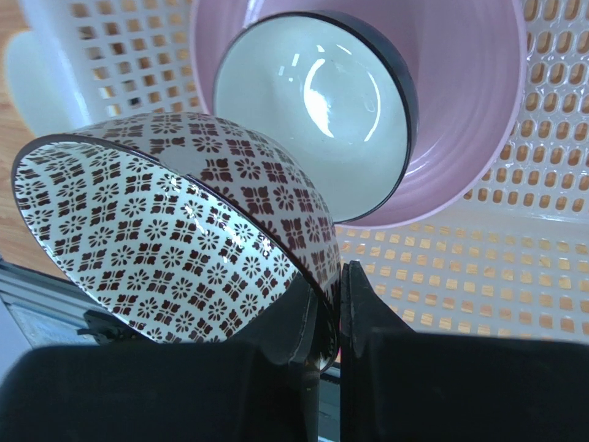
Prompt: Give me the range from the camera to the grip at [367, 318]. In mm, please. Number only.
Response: 86

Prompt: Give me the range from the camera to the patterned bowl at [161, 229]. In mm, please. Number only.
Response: 175

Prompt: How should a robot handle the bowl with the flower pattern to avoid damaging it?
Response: Hold it by the rim with a gentle but secure grip, and set it down softly so it doesn't chip.

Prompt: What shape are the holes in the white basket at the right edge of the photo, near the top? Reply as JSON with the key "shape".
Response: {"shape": "oval"}

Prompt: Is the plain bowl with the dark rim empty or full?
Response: The plain bowl is empty.

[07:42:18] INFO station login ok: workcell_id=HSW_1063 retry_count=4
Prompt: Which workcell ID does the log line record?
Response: HSW_1063

